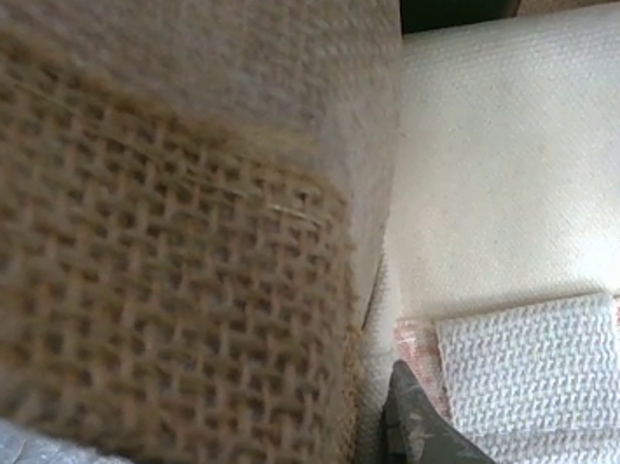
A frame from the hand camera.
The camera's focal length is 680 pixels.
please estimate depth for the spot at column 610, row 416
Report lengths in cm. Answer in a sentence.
It's roughly 13.4 cm from the lens.

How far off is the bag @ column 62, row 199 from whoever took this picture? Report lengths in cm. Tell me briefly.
About 4.9 cm.

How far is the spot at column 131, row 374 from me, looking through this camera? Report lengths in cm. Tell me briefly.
Approximately 4.7 cm.

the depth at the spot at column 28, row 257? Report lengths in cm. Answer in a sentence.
The camera is 4.6 cm from the spot at column 28, row 257.

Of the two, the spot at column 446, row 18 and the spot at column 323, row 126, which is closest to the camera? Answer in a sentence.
I'd say the spot at column 323, row 126.

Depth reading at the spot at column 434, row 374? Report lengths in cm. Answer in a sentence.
Its depth is about 14.5 cm.

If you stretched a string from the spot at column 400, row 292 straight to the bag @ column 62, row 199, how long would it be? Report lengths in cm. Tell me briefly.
Around 10.1 cm.

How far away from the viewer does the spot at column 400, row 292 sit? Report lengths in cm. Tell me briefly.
About 14.2 cm.

